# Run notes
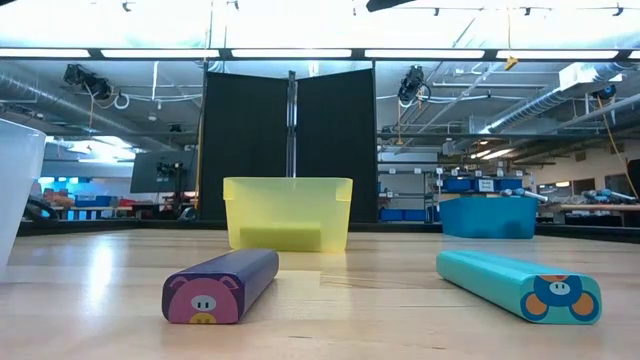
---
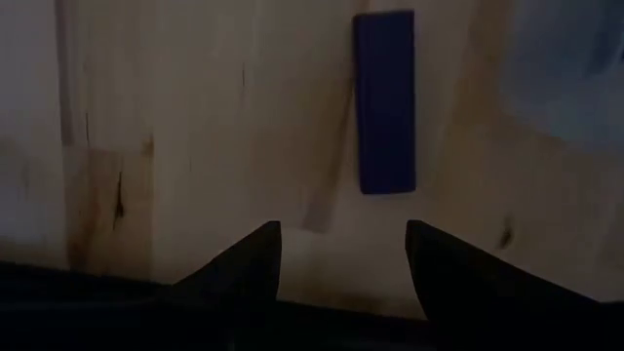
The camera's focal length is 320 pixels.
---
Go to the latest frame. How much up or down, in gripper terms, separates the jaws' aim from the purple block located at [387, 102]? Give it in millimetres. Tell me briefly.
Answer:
39 mm up in the tool frame.
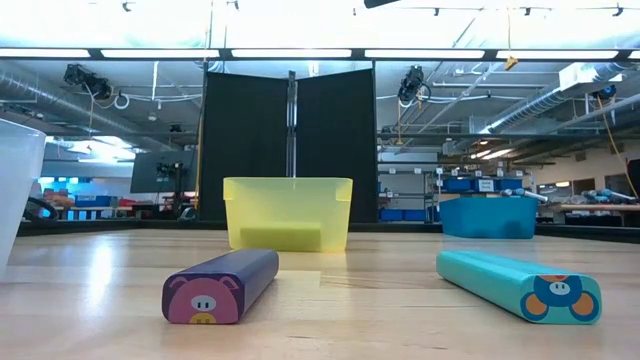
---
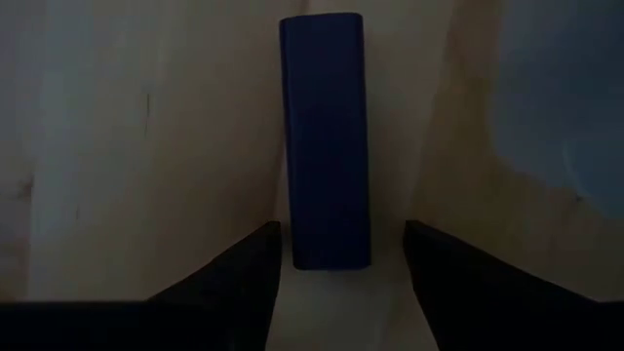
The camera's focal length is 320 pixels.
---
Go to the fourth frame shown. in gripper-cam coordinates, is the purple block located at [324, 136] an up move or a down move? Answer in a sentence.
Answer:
The answer is up.
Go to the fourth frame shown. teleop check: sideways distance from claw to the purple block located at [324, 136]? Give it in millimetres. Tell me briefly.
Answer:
Just about 7 mm left.
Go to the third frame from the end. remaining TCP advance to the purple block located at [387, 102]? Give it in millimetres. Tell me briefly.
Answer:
46 mm.
